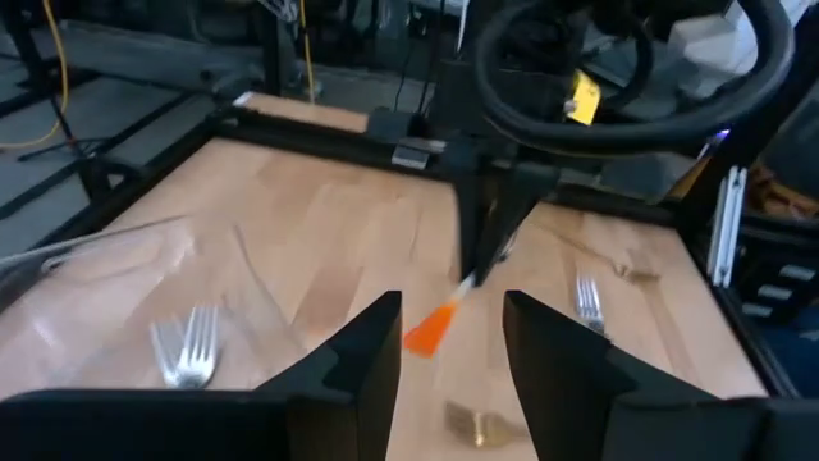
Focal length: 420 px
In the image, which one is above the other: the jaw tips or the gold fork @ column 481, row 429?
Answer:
The jaw tips appear above the gold fork @ column 481, row 429 in the image.
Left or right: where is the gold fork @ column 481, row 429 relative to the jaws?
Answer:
Right, no doubt.
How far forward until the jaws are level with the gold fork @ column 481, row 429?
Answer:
About 162 millimeters along the axis.
